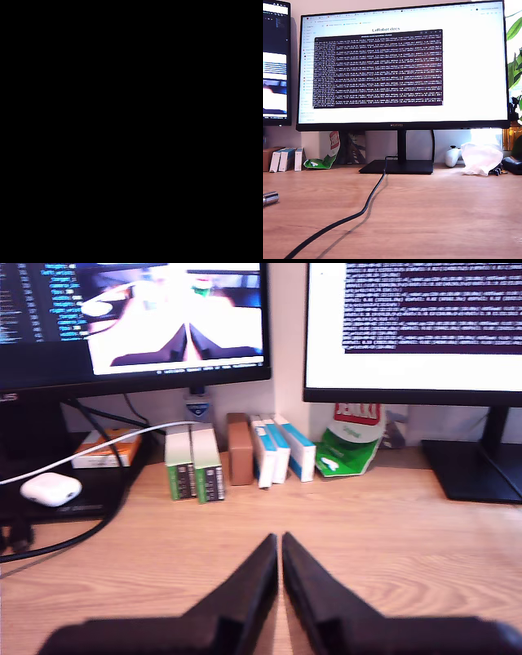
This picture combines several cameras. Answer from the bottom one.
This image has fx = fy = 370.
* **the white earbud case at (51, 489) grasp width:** 5.9 centimeters.
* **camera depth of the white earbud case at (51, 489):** 42.2 centimeters.
